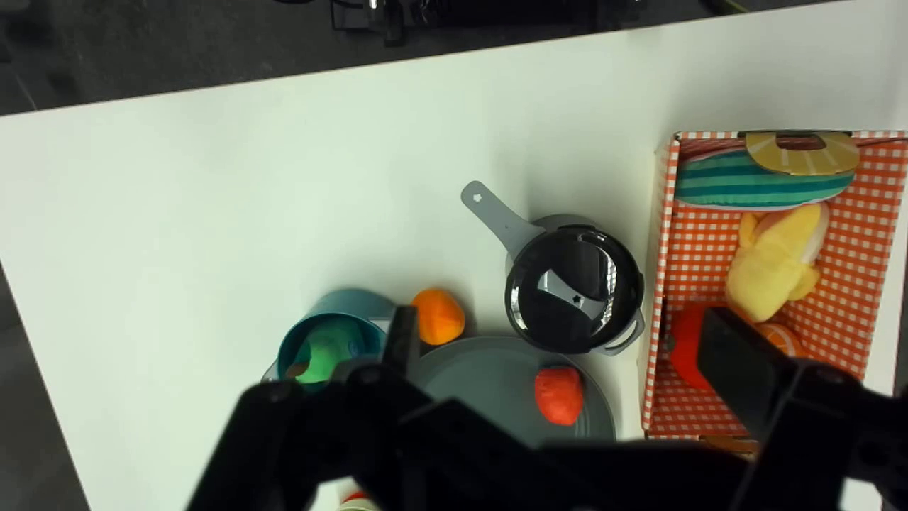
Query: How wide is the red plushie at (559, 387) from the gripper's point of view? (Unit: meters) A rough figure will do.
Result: Somewhere near 0.05m.
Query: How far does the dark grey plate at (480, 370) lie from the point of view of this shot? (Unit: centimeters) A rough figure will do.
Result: The dark grey plate at (480, 370) sits about 56cm away.
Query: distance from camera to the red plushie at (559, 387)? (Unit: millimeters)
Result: Roughly 515mm.
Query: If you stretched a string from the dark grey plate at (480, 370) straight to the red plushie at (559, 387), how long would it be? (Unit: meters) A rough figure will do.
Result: Somewhere around 0.09m.
